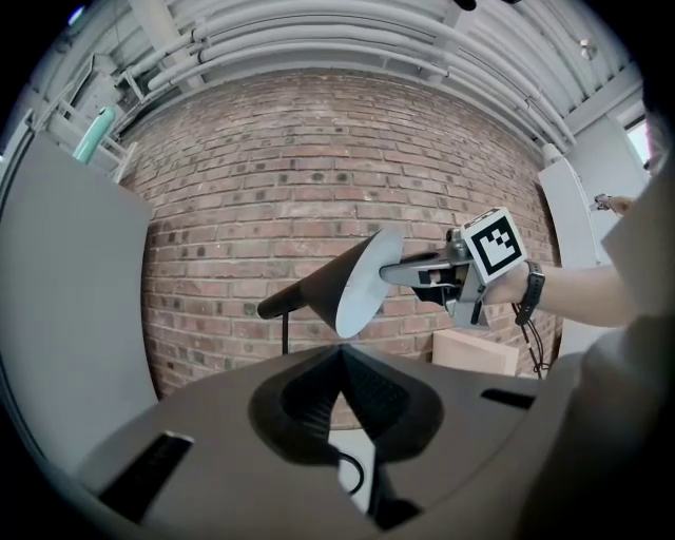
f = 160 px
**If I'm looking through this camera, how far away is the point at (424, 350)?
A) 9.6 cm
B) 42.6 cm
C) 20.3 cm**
B)

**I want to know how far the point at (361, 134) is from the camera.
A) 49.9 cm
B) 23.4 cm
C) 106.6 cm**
A)

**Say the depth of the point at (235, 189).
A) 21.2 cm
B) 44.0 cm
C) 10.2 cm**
B)

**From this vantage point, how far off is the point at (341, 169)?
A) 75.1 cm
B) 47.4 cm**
B)

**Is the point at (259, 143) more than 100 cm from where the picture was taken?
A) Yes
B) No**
B)

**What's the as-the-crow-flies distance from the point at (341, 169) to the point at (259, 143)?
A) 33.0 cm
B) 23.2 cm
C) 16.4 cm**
A)

